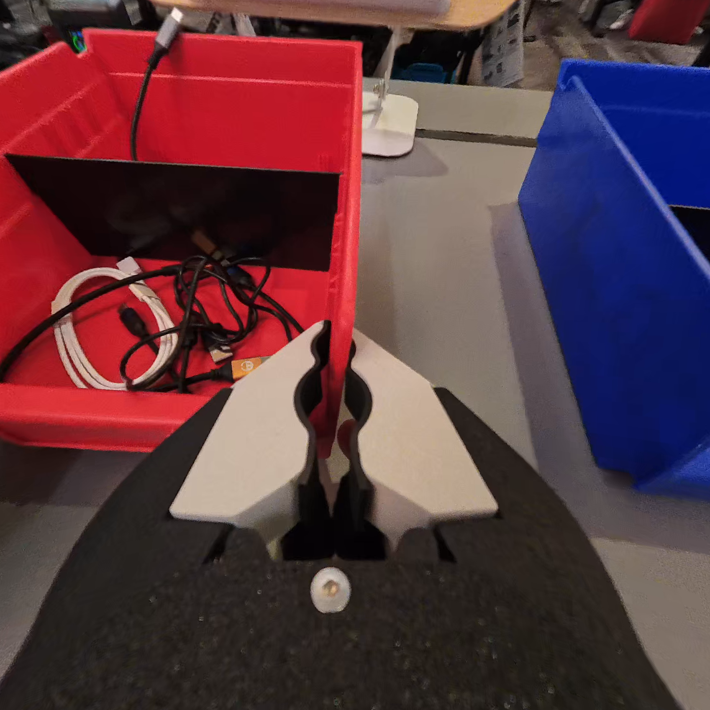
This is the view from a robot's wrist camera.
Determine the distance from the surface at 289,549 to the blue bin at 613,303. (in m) 0.204 m
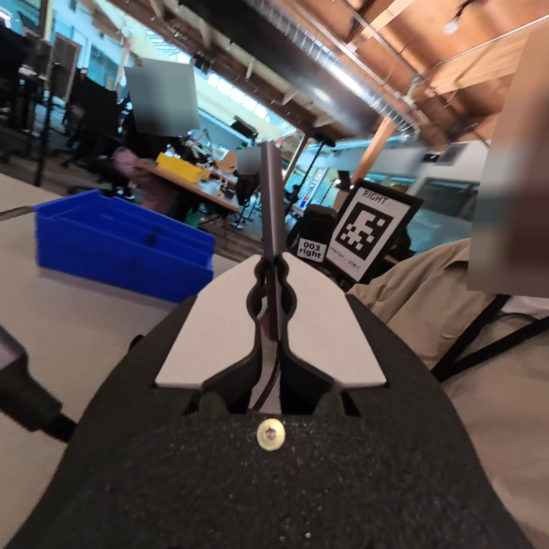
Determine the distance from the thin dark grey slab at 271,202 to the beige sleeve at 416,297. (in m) 0.428 m
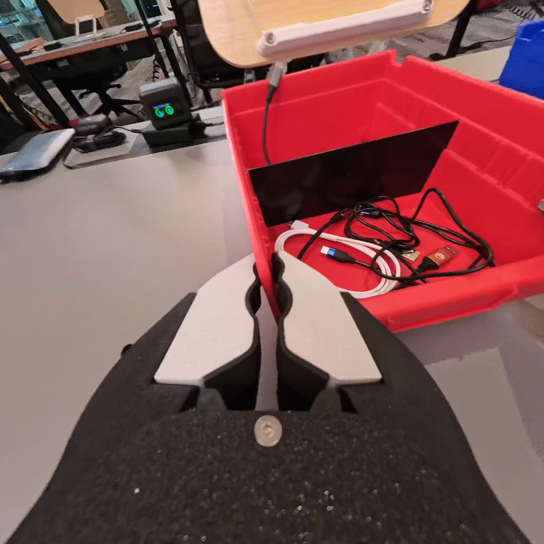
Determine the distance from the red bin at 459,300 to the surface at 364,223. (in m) 0.121 m
